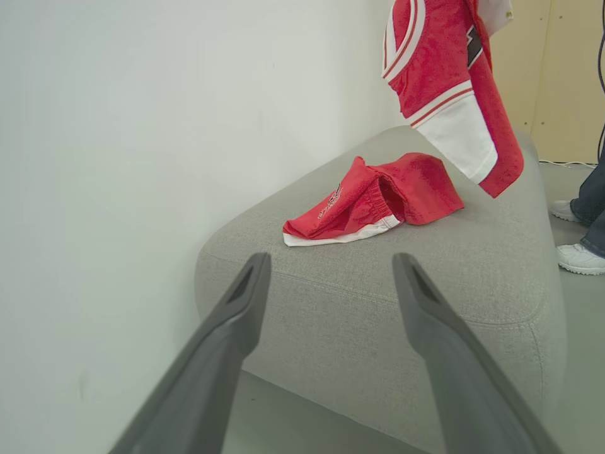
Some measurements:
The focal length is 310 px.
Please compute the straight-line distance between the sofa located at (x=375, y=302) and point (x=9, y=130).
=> 18.2 inches
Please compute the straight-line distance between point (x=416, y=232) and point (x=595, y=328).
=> 22.3 inches
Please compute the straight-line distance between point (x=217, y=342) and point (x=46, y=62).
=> 18.5 inches
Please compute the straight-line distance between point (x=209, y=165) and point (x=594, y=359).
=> 33.3 inches
